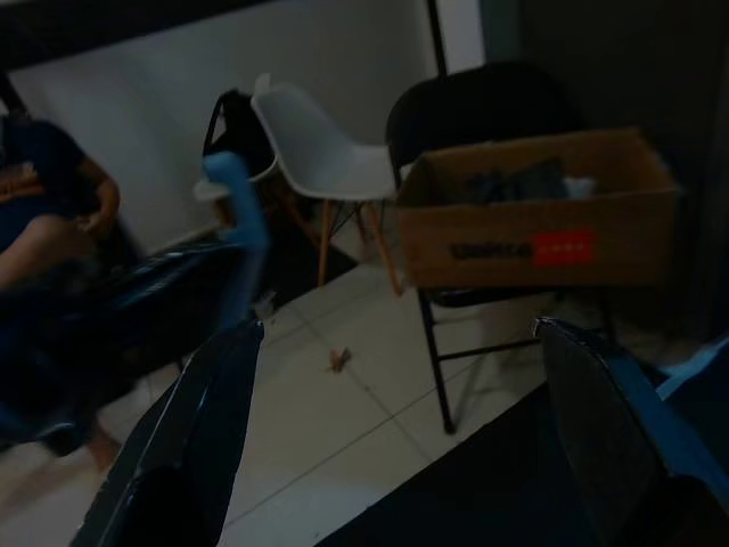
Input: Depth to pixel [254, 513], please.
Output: Roughly 106.6 cm.
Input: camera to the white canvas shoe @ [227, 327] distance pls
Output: No white canvas shoe in this image.
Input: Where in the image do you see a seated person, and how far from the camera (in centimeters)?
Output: [47, 217], 111.4 cm
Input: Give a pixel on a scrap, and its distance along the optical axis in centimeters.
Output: [337, 361], 144.1 cm
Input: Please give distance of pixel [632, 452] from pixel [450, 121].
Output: Roughly 111.0 cm.
